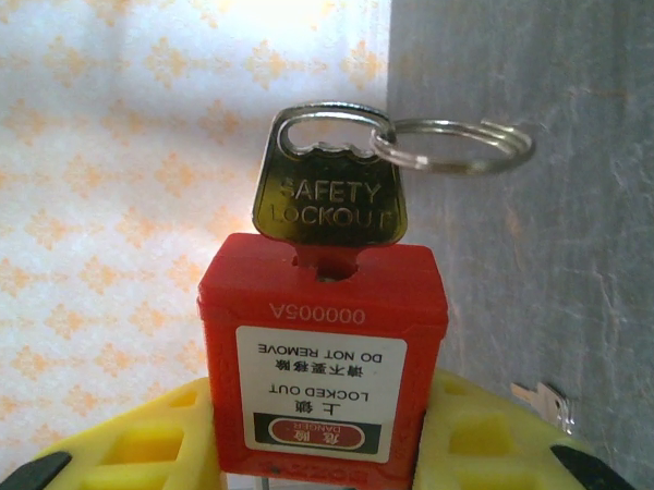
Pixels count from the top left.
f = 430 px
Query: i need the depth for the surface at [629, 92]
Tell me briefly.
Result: That's 176 millimeters.
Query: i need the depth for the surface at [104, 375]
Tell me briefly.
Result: That's 662 millimeters.
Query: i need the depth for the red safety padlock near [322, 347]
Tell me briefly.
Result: That's 68 millimeters.
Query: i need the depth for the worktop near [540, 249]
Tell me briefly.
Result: That's 240 millimeters.
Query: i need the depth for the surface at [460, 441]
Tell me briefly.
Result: That's 69 millimeters.
